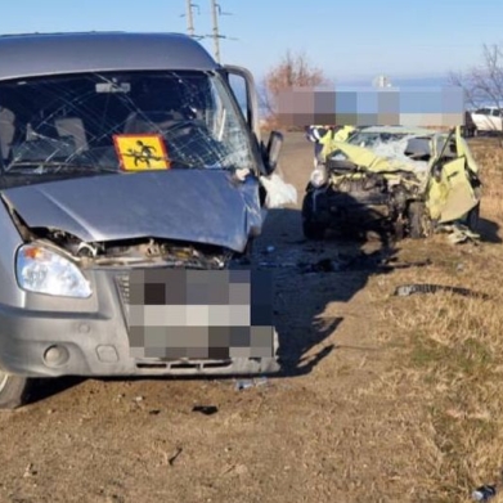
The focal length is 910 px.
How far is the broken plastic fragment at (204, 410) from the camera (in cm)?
542.4
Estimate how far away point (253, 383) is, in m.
5.87
